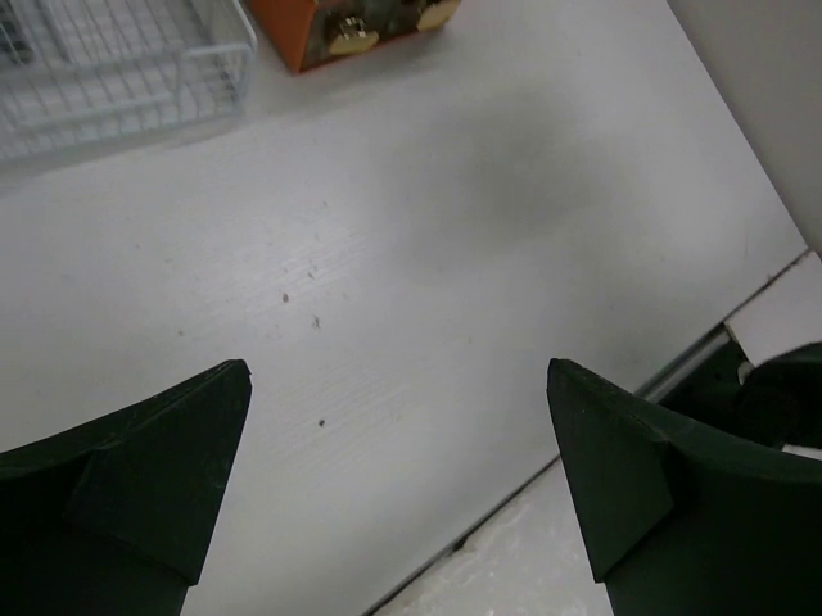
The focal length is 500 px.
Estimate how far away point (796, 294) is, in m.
0.552
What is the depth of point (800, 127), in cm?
55.0
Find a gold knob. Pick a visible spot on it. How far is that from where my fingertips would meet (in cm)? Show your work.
Where the fingertips would meet: at (394, 370), depth ≈ 14.9 cm
Gold knob: at (352, 37), depth ≈ 36.5 cm
Forward = object depth − fingertip depth = 36.5 − 14.9 = 21.6 cm
Right of the fingertips ≈ -4.0 cm
Down from the fingertips ≈ -21.9 cm
Straight-line distance = √(forward² + right² + down²) = √(21.6² + (-4.0)² + (-21.9)²) = 31.0 cm
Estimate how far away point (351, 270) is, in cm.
37.2
